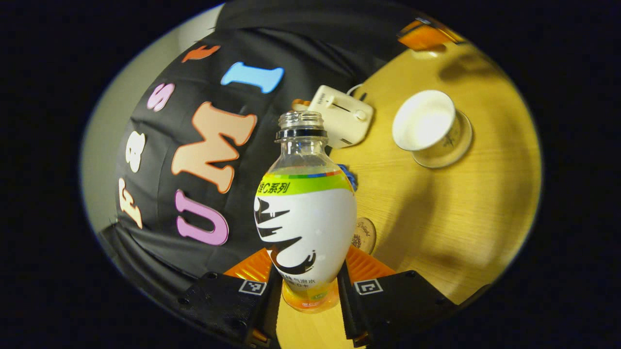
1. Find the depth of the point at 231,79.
50.3cm
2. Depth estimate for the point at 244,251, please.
61.2cm
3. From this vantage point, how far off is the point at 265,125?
58.6cm
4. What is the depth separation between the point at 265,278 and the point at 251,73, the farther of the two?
44.2cm
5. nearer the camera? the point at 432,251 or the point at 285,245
The point at 285,245
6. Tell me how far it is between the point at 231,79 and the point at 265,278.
80.0cm
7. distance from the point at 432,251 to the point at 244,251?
74.7cm
